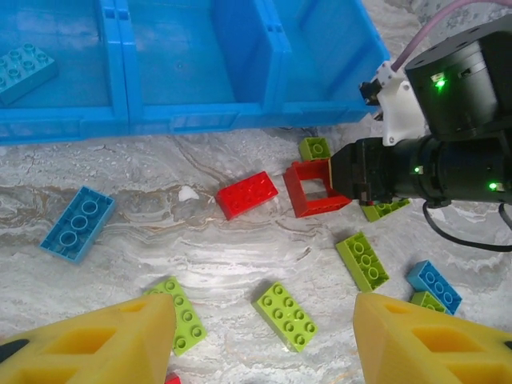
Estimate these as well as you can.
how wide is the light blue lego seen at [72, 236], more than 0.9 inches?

yes

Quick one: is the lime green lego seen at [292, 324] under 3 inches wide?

yes

